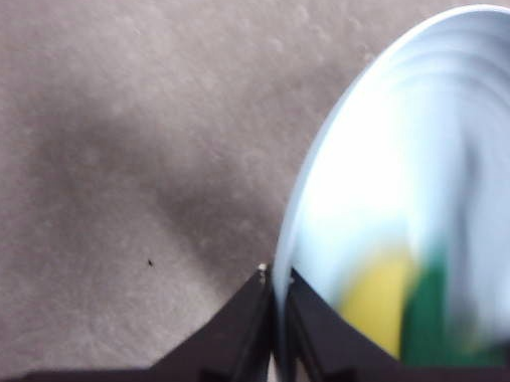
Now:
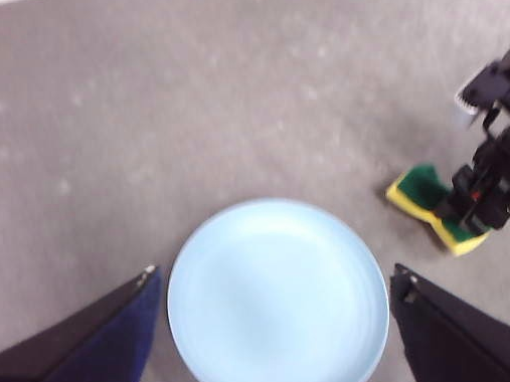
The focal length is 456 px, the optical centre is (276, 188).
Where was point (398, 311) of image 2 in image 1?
on the gripper
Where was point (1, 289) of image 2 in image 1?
out of view
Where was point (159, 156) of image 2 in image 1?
[6, 38]
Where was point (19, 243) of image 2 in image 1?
out of view
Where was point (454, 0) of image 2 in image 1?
out of view
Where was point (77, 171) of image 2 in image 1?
out of view
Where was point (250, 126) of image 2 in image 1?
out of view
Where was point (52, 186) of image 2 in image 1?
out of view
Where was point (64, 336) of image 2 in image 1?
on the gripper
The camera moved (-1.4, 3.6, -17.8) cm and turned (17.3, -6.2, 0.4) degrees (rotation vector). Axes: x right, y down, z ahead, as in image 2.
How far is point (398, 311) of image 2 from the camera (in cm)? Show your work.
Same point in image 1: it moves with the camera, so can't triangulate
Depth by eye ≈ 10.0 cm
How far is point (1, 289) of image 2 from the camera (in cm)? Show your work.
Same point in image 1: out of view, so can't triangulate
Depth by eye ≈ 41.8 cm
